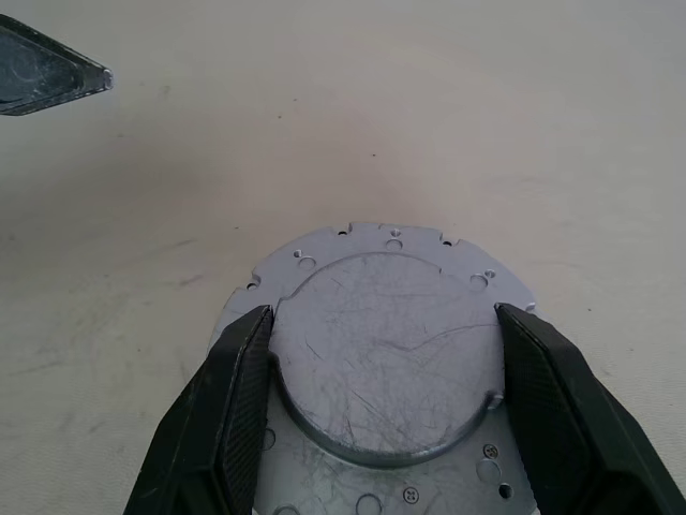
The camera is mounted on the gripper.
What depth does the camera see the lid at [387, 370] at? A rough figure will do. Don't use digits.

Nine centimetres

whats closer to the camera the surface at [197, 425] or the surface at [162, 343]

The surface at [197, 425]

How far back from the lens is the surface at [160, 456]? A rough figure will do. Don't use digits.

Six centimetres

